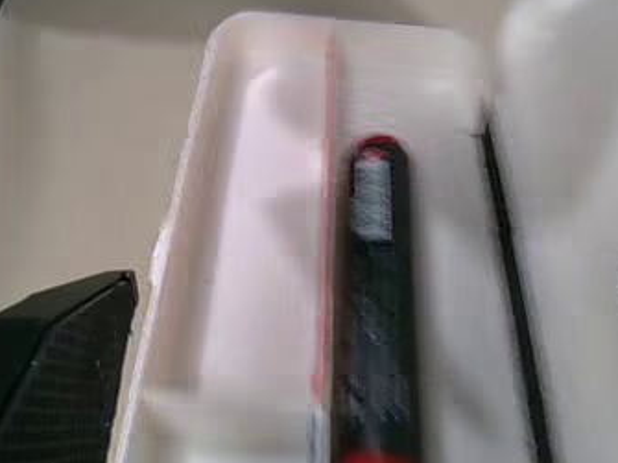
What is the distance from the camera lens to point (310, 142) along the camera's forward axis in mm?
200

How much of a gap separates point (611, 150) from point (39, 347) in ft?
0.44

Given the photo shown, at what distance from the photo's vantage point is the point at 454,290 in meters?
0.17

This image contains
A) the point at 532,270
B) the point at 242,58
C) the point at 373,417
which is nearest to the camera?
the point at 373,417

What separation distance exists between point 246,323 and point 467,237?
0.06 m

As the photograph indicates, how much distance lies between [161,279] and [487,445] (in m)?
0.08

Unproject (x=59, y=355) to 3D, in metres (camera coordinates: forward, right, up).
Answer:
(0.075, -0.025, -0.013)

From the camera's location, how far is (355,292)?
159 millimetres

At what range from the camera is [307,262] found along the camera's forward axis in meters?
0.18

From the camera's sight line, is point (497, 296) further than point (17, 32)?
No

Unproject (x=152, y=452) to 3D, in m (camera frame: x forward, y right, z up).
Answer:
(0.147, -0.031, -0.044)

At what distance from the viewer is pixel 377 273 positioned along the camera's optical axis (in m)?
0.16

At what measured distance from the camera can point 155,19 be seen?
242 millimetres

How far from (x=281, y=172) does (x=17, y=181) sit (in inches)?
2.80

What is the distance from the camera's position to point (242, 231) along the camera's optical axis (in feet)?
0.60

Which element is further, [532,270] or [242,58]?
[242,58]

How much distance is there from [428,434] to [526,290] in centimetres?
4.2

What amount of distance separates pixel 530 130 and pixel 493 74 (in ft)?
0.09

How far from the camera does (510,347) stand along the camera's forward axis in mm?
165

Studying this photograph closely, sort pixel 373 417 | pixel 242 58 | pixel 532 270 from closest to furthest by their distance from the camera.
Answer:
pixel 373 417
pixel 532 270
pixel 242 58

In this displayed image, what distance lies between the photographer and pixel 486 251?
0.18m

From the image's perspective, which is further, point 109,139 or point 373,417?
point 109,139

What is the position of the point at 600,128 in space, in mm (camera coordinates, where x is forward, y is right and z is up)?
(169, 68, 24)
